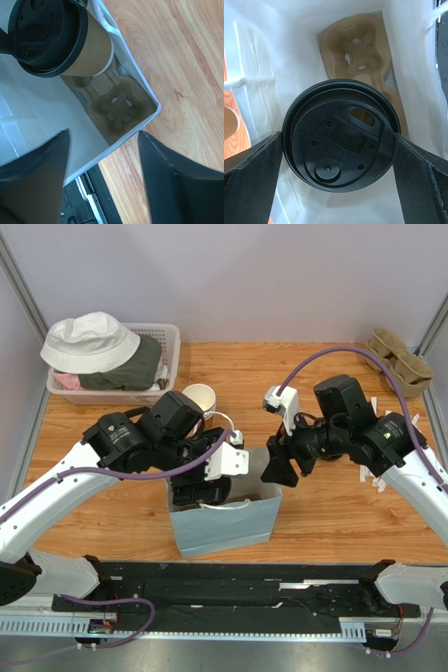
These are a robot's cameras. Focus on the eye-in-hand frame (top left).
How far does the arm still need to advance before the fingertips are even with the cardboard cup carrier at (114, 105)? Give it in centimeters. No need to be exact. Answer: 18 cm
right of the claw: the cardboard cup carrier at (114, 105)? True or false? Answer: true
